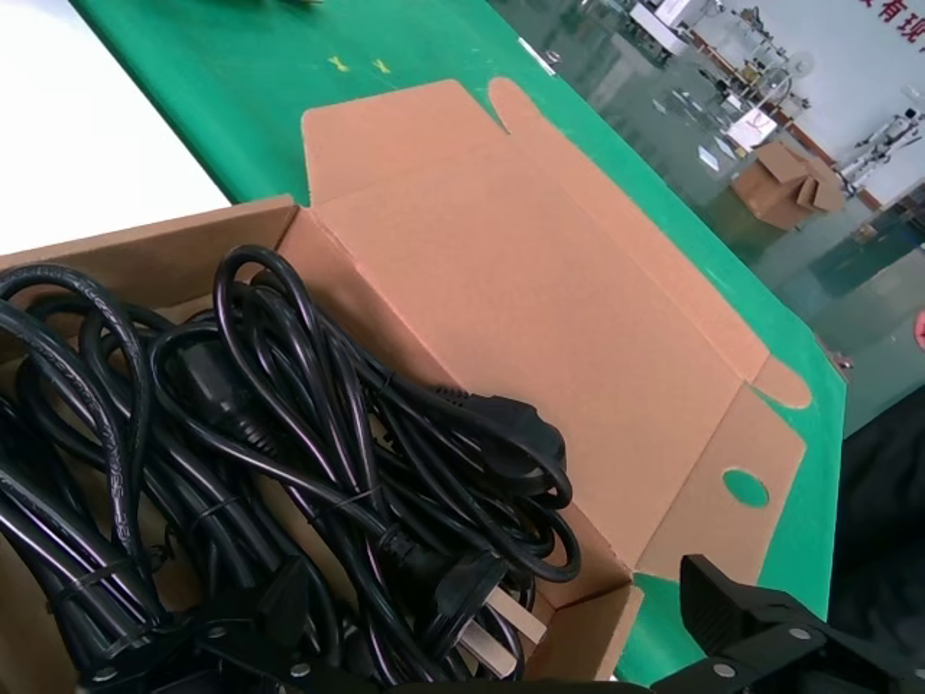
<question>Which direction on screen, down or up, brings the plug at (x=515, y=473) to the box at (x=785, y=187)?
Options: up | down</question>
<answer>up</answer>
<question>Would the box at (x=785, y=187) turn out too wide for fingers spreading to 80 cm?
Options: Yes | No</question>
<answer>No</answer>
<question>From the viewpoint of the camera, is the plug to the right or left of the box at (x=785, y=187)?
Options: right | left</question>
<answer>left</answer>
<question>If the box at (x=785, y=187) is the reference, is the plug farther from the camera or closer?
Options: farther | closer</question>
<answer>closer</answer>
